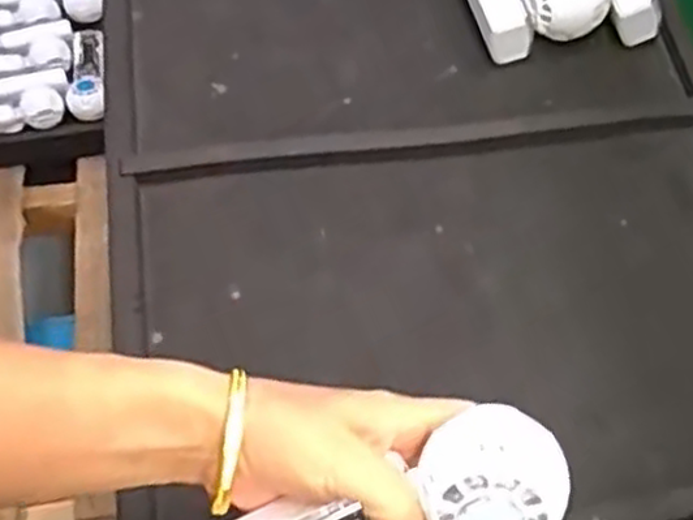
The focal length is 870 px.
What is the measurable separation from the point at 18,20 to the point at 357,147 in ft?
3.64

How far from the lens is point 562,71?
2.076 feet

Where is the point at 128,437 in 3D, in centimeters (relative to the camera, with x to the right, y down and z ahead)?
(-8.8, 7.2, 36.3)

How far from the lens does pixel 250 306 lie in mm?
541

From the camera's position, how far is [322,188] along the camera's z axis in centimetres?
58.2

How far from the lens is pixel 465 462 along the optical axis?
0.35 metres

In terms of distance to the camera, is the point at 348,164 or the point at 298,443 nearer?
the point at 298,443

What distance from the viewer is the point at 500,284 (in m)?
0.54

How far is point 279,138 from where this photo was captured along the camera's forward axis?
594 millimetres

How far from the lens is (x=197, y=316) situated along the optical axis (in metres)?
0.54

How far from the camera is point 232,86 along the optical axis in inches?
24.68

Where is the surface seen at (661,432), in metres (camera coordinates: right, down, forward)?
(0.183, 0.100, 0.494)

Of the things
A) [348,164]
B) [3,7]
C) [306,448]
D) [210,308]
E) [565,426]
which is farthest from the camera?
[3,7]

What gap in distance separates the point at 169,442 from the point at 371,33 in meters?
0.39

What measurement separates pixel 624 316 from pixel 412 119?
7.78 inches

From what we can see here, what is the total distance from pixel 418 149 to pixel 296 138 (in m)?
0.08

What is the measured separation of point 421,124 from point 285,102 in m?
0.10

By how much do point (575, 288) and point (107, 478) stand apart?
30.7cm

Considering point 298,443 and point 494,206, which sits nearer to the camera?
point 298,443

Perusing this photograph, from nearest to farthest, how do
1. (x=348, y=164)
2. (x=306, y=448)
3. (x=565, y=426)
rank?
(x=306, y=448)
(x=565, y=426)
(x=348, y=164)

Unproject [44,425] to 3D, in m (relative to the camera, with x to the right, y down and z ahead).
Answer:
(-0.118, 0.065, 0.354)

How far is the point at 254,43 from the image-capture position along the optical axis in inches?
25.42

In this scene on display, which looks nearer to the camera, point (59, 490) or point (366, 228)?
point (59, 490)
